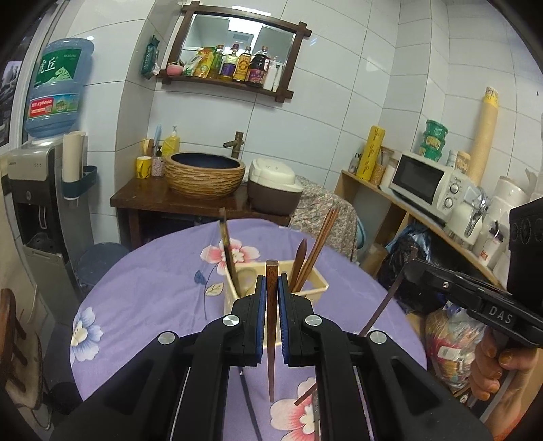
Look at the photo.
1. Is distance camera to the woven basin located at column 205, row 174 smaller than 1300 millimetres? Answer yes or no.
Yes
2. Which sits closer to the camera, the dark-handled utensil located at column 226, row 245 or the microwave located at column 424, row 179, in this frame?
dark-handled utensil
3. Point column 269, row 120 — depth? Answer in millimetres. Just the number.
1104
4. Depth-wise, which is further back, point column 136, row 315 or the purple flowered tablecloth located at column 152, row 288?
purple flowered tablecloth located at column 152, row 288
